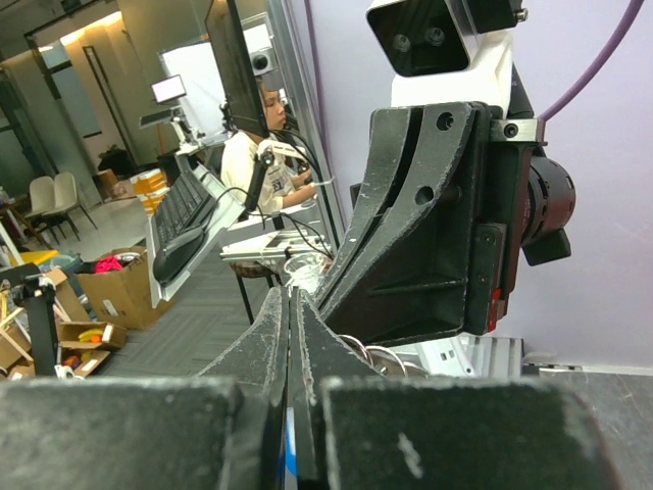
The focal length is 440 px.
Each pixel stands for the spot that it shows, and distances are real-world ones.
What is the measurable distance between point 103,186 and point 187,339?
138.86 inches

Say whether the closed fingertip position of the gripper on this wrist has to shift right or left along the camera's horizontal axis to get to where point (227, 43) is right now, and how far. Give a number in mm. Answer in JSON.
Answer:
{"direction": "left", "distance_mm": 141}

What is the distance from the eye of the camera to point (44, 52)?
4763 mm

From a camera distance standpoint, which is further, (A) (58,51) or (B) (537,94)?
(A) (58,51)

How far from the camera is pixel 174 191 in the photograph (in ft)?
2.952

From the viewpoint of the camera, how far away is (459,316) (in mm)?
198

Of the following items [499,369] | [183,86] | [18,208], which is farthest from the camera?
[18,208]

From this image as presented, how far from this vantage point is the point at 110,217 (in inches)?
203.24

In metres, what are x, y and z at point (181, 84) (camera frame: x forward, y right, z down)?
(4.173, -1.417, -1.563)

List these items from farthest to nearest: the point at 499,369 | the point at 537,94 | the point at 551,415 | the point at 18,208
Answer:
1. the point at 18,208
2. the point at 499,369
3. the point at 537,94
4. the point at 551,415

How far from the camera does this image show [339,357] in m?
0.088

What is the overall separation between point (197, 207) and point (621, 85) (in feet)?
2.051

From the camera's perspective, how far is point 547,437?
0.033 meters

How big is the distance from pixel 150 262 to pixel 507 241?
0.650 meters

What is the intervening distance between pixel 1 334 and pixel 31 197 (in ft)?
8.550

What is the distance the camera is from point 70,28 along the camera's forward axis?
467.1 cm

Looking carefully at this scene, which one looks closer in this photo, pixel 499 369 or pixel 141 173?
pixel 499 369

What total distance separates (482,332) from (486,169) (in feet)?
0.230

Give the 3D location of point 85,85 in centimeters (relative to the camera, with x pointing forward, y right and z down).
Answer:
(490.6, -281.2, -186.2)

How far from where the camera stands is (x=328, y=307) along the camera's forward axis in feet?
0.551

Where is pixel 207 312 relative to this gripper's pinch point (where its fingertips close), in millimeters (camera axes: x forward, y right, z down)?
(2764, -792, 439)

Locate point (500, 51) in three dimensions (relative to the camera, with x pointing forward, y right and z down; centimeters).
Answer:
(19.8, 7.6, -8.5)

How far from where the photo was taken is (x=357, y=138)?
0.754 metres

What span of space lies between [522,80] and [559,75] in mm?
45

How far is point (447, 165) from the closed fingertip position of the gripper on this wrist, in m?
0.084

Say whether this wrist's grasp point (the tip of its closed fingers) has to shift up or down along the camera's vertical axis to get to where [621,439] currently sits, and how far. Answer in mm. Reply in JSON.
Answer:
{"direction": "down", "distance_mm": 242}
